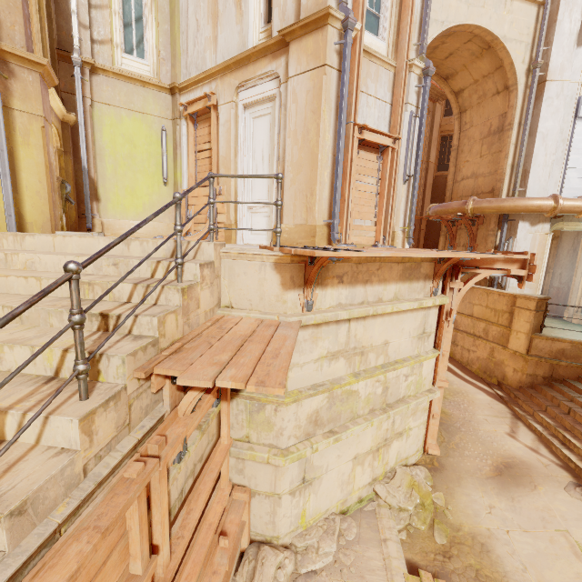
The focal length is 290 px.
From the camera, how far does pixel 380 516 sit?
18.5 feet

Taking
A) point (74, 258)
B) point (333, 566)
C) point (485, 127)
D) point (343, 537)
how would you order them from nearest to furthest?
1. point (74, 258)
2. point (333, 566)
3. point (343, 537)
4. point (485, 127)

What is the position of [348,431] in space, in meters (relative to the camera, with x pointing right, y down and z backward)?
(1.02, 2.47, -5.12)

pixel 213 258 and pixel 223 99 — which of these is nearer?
pixel 213 258

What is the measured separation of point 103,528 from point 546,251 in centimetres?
1369

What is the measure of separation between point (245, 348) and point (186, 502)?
1966mm

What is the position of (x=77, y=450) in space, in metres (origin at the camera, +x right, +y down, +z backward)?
(-1.42, 1.06, -1.93)

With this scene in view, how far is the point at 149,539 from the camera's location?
9.19 ft

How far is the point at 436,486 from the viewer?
6.38 metres

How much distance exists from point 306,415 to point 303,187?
4807mm

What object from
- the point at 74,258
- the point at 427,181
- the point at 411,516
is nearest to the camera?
the point at 74,258

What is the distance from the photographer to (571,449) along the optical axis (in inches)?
275

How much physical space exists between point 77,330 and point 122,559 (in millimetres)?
1734

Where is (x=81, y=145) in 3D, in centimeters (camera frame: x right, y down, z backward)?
(-571, -397, -792)

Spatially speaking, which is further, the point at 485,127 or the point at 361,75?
the point at 485,127

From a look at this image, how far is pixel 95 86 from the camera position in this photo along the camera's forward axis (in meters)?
8.17

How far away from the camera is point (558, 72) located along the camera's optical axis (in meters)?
9.23

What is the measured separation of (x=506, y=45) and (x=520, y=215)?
17.7 feet

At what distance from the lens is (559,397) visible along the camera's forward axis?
829 cm

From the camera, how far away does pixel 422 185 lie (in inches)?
835

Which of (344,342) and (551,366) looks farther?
(551,366)

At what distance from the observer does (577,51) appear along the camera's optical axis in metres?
9.17

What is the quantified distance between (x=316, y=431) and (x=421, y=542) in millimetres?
3067
